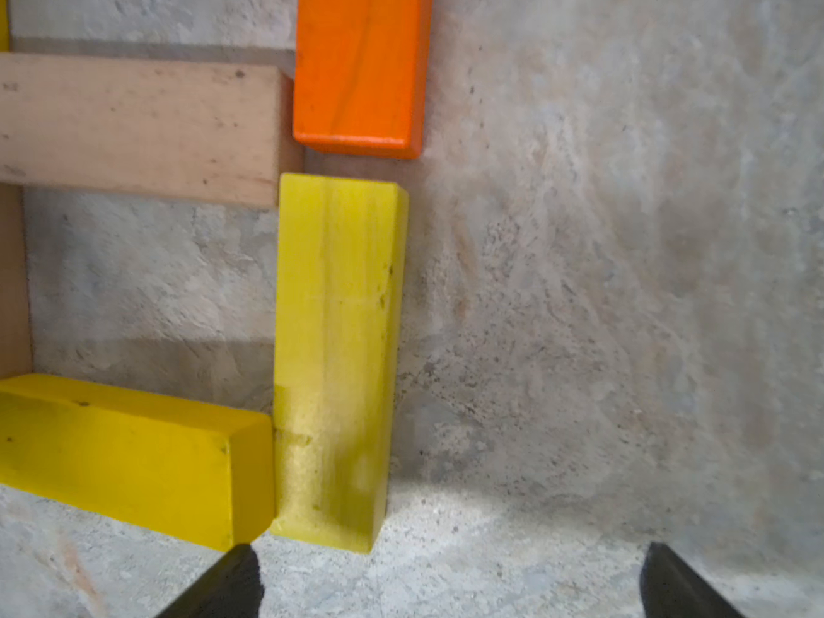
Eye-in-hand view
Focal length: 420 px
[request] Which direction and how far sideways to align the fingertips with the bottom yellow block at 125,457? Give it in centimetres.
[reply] 9 centimetres to the left
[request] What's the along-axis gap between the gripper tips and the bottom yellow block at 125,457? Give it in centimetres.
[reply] 2 centimetres
